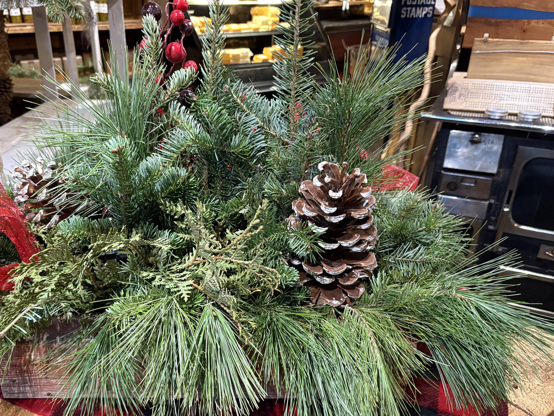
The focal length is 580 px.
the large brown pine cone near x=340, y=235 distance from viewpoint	52.7 centimeters
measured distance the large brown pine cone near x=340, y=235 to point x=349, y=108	11.3 centimeters
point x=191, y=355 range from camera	48.1 centimeters
